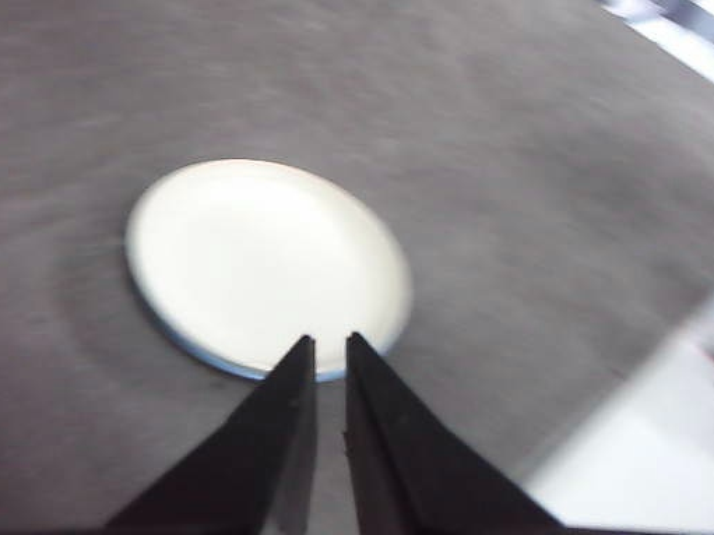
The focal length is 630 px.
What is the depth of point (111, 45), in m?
0.647
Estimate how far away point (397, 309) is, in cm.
48.4
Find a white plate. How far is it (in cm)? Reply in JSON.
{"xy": [255, 254], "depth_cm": 50.1}
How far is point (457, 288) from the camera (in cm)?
53.4
